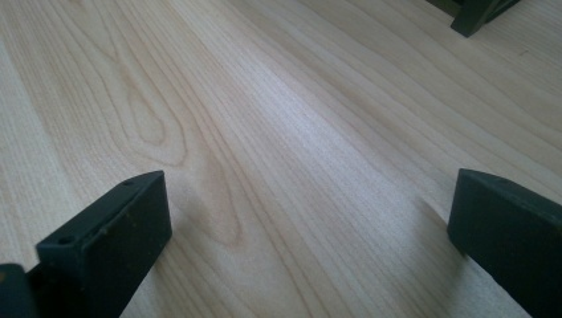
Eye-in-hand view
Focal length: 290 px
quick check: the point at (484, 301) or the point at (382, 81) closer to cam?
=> I'd say the point at (484, 301).
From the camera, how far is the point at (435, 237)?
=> It's about 0.094 m away.
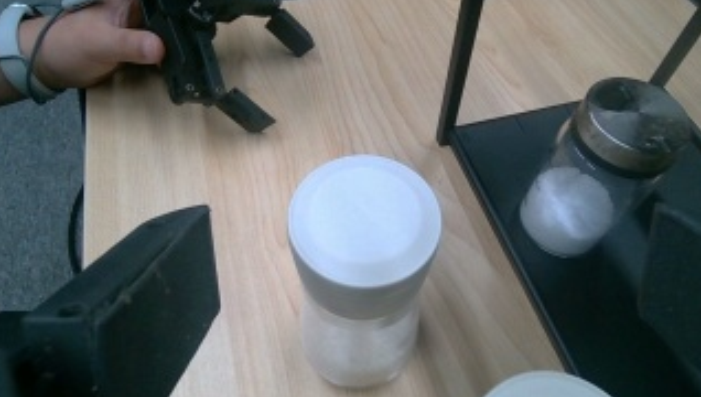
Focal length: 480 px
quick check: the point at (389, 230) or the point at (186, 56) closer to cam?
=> I'd say the point at (389, 230).
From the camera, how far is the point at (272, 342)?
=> It's about 0.281 m away.
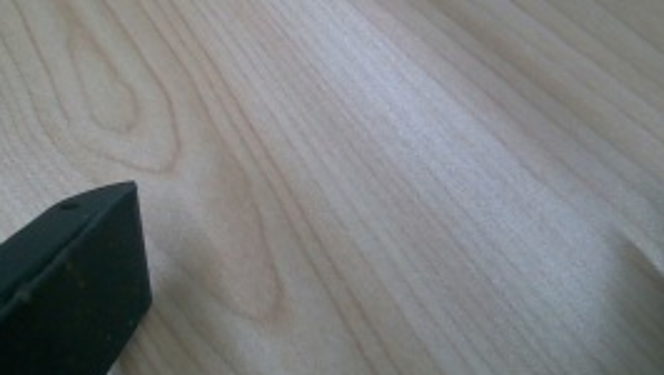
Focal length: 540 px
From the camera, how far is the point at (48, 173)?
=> It's about 0.109 m away.
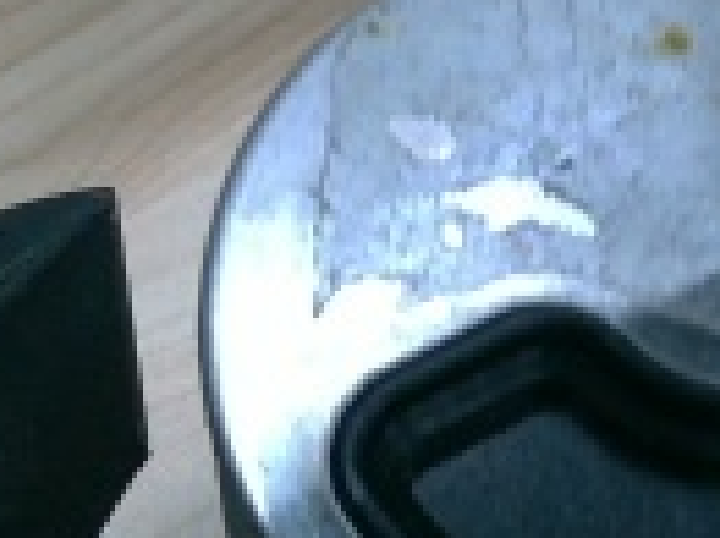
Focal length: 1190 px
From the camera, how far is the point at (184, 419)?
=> It's about 0.159 m away.
